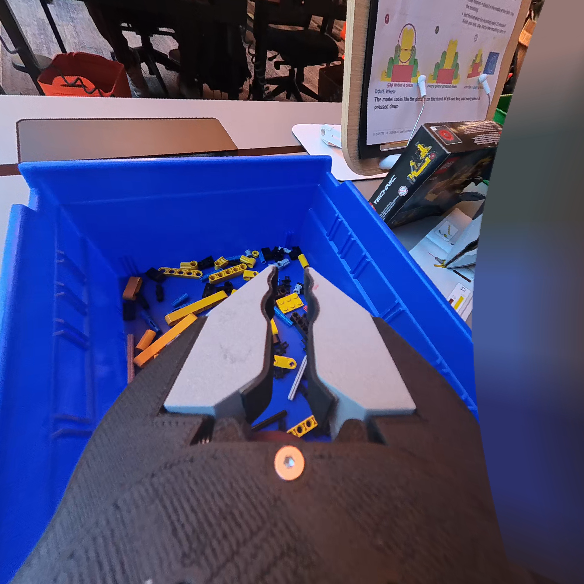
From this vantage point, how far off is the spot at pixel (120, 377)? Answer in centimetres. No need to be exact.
About 17 cm.

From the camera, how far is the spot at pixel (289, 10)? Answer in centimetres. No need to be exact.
About 130 cm.

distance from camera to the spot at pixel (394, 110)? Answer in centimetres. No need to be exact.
About 29 cm.

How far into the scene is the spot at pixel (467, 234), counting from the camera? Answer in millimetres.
About 315 mm.

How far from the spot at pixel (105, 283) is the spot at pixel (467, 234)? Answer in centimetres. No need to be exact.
About 40 cm.

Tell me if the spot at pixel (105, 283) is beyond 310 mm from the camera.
No.

